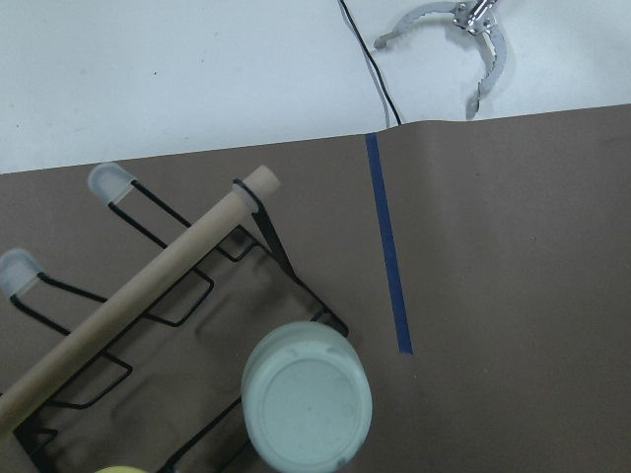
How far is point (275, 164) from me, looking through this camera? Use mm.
412
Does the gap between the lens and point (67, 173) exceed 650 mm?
no
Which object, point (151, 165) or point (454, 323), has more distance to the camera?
point (151, 165)
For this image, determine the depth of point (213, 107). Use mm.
559
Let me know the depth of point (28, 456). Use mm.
341
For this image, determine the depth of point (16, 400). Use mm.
189
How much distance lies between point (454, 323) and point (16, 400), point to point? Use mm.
290
